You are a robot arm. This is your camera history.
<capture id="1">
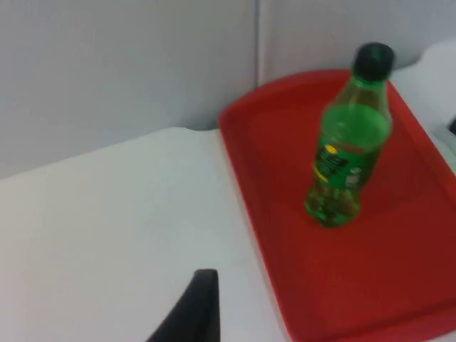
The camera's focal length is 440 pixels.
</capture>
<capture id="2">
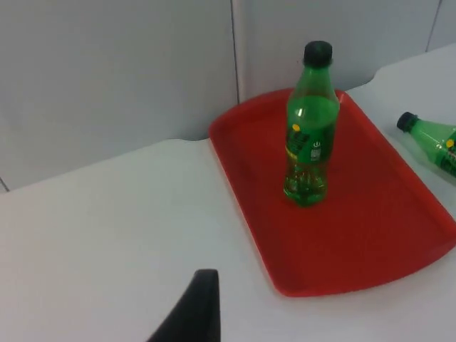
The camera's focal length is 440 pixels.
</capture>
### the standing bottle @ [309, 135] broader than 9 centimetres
No

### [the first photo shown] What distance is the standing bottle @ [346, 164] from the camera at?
It's 40.1 centimetres away.

